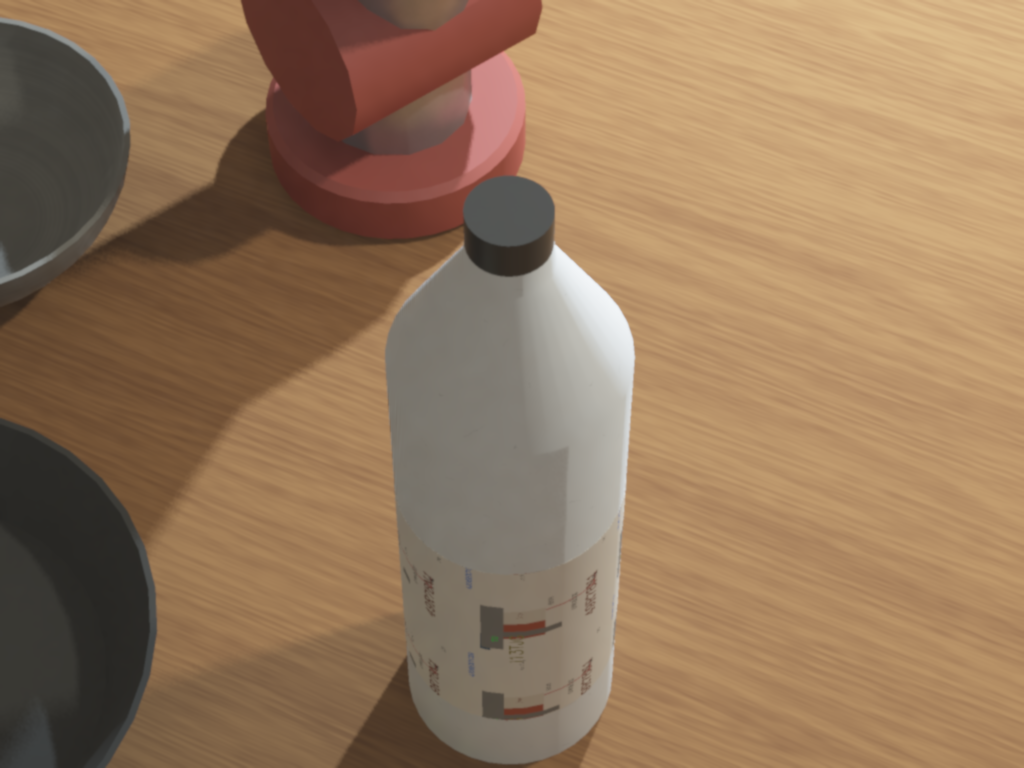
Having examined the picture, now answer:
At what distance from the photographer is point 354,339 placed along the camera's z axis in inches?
44.04

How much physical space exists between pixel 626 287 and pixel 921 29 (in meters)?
0.236

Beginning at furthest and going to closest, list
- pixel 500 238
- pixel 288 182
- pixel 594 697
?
1. pixel 288 182
2. pixel 594 697
3. pixel 500 238

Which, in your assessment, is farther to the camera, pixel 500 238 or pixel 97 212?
pixel 97 212

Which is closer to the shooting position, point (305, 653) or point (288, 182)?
point (305, 653)

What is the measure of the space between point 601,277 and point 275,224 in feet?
0.539

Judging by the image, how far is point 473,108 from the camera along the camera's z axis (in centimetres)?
115.8

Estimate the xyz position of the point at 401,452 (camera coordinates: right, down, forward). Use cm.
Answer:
(-4.0, 2.5, 83.8)

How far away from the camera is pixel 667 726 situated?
998 mm

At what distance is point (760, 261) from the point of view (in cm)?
114.6

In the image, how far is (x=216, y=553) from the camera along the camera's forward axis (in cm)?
104.9

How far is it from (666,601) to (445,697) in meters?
0.126

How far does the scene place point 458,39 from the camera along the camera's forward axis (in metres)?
1.079

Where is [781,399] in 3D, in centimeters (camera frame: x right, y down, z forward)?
(12.6, 0.7, 109.8)

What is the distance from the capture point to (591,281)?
2.676 ft

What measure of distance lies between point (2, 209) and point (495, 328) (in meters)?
0.461

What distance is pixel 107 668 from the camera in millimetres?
1009
